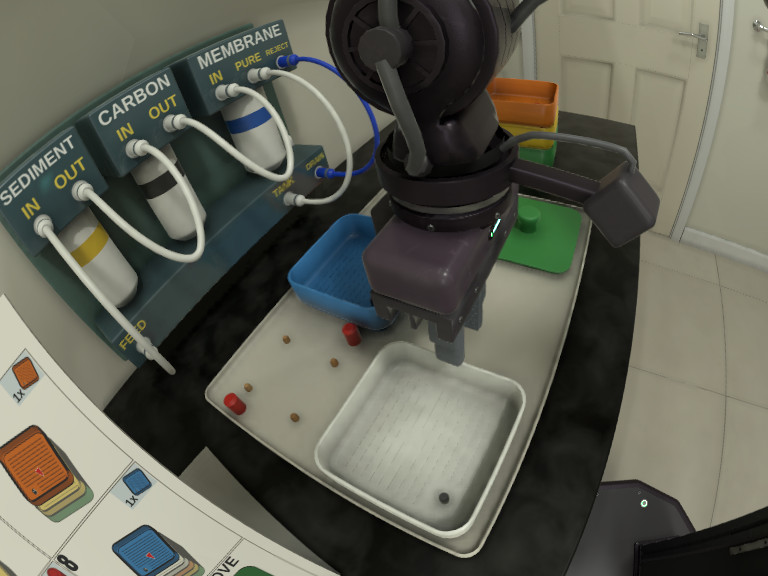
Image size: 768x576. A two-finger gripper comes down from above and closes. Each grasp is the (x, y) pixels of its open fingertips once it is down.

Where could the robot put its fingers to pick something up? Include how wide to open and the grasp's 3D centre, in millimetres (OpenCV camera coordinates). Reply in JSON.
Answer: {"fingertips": [[226, 419], [249, 394]], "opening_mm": 37, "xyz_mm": [-151, 123, 347]}

